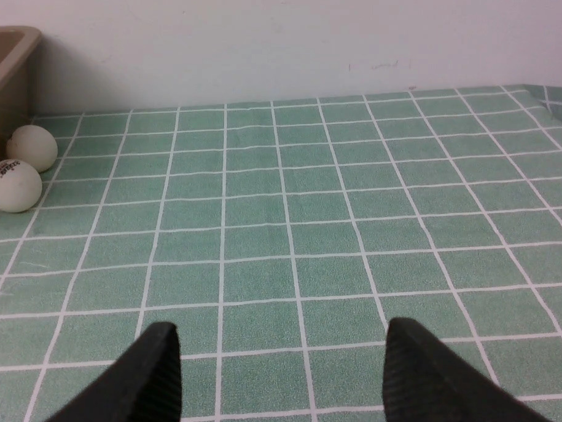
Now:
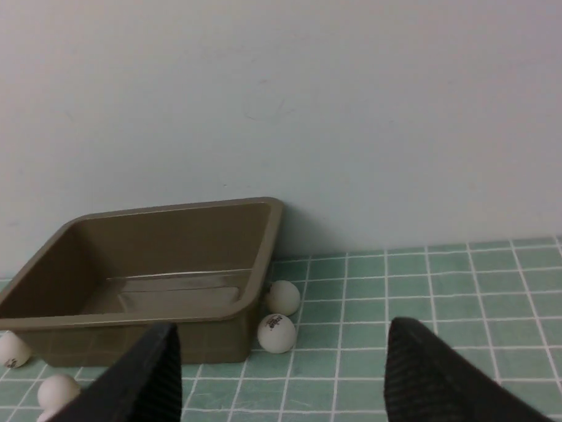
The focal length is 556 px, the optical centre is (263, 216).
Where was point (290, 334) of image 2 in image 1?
[32, 186]
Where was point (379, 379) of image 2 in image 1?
[145, 232]
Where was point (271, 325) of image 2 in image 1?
[2, 170]
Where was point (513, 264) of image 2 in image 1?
[317, 119]
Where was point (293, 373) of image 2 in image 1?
[32, 233]
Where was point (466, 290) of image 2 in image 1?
[264, 142]
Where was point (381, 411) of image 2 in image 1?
[142, 266]
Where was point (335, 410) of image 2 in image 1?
[80, 268]
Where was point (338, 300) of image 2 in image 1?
[111, 156]
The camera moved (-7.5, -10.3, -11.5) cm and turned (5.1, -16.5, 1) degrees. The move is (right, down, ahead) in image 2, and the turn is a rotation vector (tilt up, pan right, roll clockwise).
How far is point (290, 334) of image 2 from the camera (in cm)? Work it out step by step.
In image 1: (32, 186)
Lens distortion: small
Corrected for the turn = (32, 186) rotated by (-5.1, 16.5, -1) degrees = (204, 239)
Disparity in y = 239 - 334 = -95 px
Pixels from centre = 239 - 216 = 23 px
Depth = (focal length × move down - pixels from centre × move ahead) / disparity = (556 × (-10.3) - 23 × (-11.5)) / (-95) = (-5726.8 - (-264.5)) / (-95) = -5462.3 / (-95) = 57.5 cm
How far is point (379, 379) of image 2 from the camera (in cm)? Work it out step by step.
In image 1: (145, 232)
Lens distortion: small
Corrected for the turn = (145, 232) rotated by (-5.1, 16.5, -1) degrees = (308, 282)
Disparity in y = 282 - 379 = -97 px
Pixels from centre = 282 - 216 = 66 px
Depth = (focal length × move down - pixels from centre × move ahead) / disparity = (556 × (-10.3) - 66 × (-11.5)) / (-97) = (-5726.8 - (-759)) / (-97) = -4967.8 / (-97) = 51.2 cm
